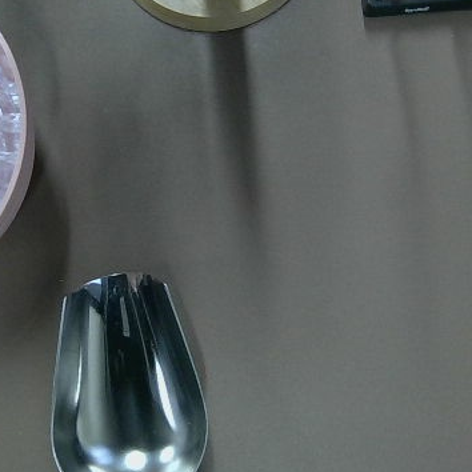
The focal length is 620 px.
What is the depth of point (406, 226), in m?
0.409
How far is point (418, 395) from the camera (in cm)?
39.9
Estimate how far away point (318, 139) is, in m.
0.420
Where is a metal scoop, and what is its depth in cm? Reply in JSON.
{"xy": [130, 423], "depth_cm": 39.0}
